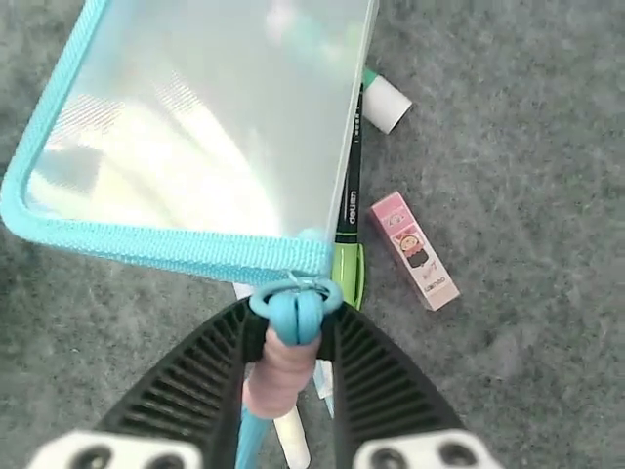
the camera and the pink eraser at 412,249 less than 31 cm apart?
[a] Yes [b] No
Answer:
[a]
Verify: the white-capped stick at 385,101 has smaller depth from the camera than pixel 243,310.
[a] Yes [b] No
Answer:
[b]
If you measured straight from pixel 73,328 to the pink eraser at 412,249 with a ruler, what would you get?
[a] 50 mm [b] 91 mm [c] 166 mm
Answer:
[c]
